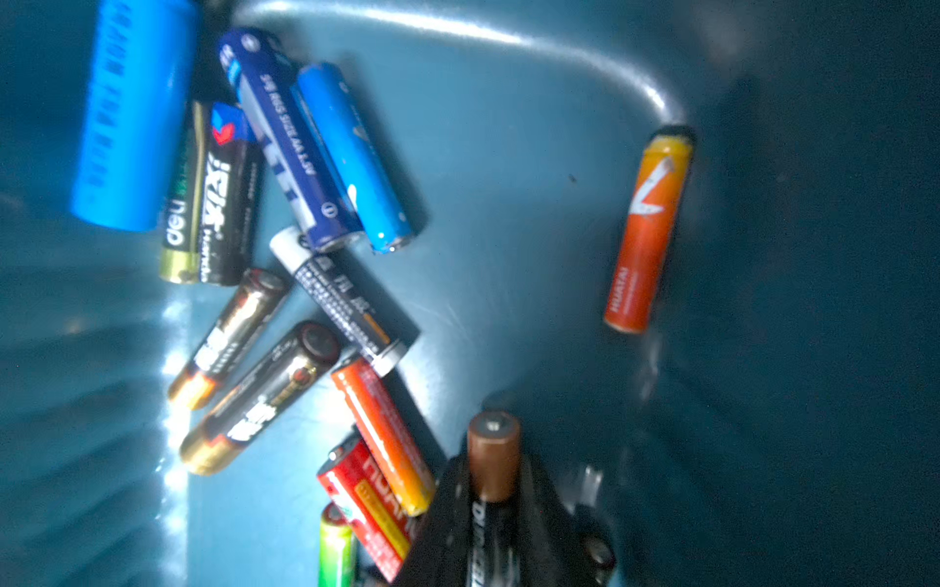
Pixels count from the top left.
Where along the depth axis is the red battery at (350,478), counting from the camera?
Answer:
Roughly 8.7 centimeters.
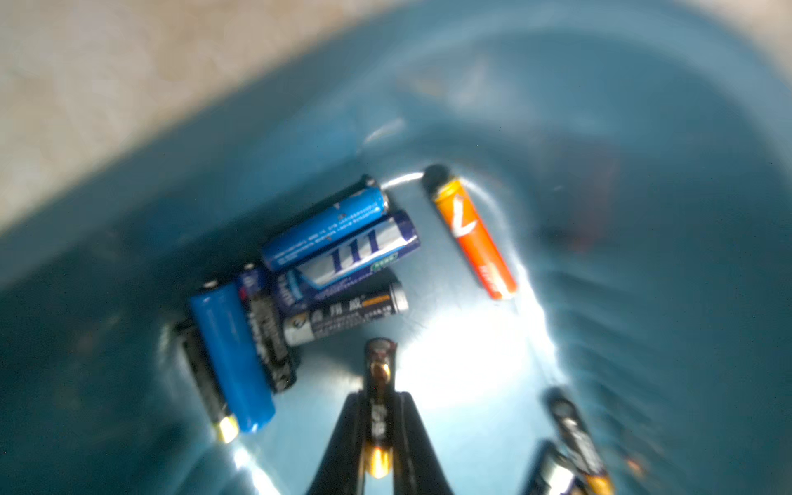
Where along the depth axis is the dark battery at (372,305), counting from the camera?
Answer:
Roughly 9.3 centimeters.
